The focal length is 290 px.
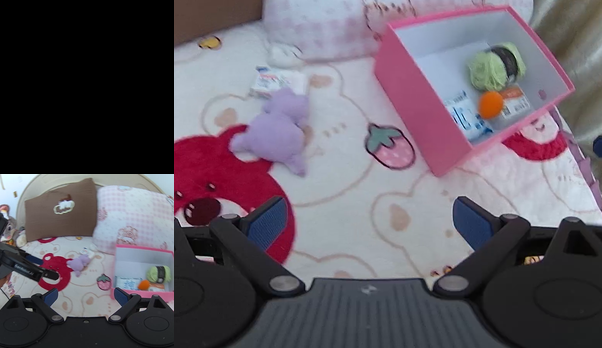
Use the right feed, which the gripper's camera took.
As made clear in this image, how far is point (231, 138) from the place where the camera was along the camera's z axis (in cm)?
35.0

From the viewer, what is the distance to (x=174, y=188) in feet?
0.999

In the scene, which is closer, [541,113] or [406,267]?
[406,267]

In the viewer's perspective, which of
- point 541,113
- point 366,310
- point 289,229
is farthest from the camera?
point 541,113

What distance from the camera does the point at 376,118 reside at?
1.384 feet

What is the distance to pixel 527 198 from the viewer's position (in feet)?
1.435

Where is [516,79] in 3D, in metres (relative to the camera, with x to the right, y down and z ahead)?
(0.237, -0.163, 0.467)

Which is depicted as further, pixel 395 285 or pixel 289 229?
pixel 289 229

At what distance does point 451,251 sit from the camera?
37.6cm

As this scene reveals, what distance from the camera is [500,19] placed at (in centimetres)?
48.0

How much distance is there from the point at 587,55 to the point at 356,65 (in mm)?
661

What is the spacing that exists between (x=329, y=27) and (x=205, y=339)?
1.400 feet

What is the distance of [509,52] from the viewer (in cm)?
44.4

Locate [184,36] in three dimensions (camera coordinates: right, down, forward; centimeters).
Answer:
(-33.1, -21.2, 34.0)

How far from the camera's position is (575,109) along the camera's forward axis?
696mm

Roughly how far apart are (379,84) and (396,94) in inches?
1.86

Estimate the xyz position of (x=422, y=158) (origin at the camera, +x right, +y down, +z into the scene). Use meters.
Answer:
(0.050, -0.022, 0.417)

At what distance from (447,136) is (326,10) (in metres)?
0.252

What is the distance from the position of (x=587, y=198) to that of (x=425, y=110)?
39.0 centimetres

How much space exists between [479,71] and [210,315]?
1.591 feet

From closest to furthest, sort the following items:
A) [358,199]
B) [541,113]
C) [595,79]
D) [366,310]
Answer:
[366,310] → [358,199] → [541,113] → [595,79]

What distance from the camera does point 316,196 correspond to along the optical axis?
0.364 metres

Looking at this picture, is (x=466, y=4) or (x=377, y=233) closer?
(x=377, y=233)
